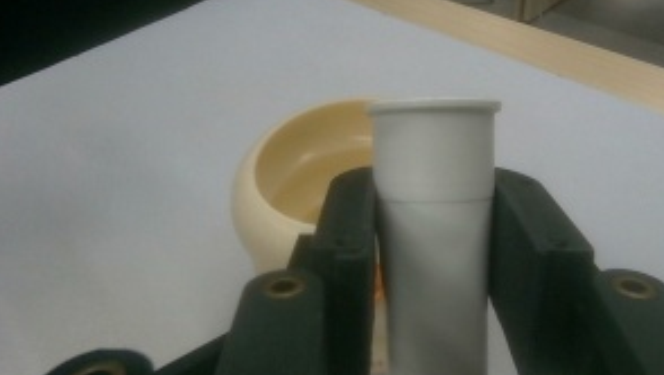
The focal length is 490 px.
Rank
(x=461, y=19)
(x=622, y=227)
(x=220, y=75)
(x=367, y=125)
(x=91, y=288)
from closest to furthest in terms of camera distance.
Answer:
(x=367, y=125)
(x=622, y=227)
(x=91, y=288)
(x=220, y=75)
(x=461, y=19)

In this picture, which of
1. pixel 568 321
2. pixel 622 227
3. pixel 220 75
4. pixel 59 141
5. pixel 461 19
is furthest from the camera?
pixel 461 19

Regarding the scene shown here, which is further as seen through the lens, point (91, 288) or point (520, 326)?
point (91, 288)

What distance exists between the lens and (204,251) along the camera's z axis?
31.2 cm

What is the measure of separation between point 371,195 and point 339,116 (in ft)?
0.507

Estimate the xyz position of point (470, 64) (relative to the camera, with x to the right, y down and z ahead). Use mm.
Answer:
(124, -109, 422)

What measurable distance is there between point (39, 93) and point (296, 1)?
27.1 cm

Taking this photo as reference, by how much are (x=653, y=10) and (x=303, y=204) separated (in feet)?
7.093

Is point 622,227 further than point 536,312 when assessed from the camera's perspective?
Yes

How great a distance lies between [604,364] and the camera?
61mm

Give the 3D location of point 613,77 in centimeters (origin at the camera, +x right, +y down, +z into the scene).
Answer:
(25.5, -9.9, 41.6)

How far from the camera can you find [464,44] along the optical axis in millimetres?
448

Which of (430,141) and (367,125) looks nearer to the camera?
(430,141)

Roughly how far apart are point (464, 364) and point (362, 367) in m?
0.018

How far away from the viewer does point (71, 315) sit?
29.3 cm

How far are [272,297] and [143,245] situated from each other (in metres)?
0.278

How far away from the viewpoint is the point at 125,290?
0.300 m

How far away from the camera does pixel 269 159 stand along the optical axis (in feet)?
0.728

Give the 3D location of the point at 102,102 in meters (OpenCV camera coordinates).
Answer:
(-0.199, -0.075, 0.452)

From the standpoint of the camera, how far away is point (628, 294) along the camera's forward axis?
6.3 centimetres

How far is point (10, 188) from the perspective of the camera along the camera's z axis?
0.383m

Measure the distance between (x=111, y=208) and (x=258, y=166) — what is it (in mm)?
186

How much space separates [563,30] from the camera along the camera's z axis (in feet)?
5.832
